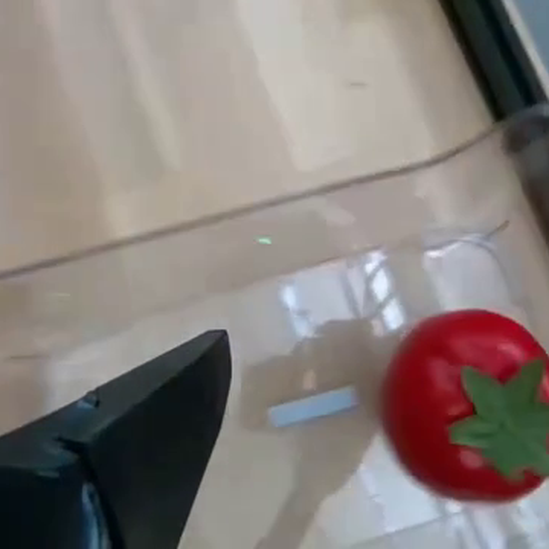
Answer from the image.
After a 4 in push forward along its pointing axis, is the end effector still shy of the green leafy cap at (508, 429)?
No
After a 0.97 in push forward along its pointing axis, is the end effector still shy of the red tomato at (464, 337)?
Yes
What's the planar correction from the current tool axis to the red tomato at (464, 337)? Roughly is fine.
Right by 0.03 m; down by 0.03 m
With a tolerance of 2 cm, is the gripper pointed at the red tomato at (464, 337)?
No
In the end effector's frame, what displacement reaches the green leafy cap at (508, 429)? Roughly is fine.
Right by 0.04 m; down by 0.05 m; forward by 0.04 m
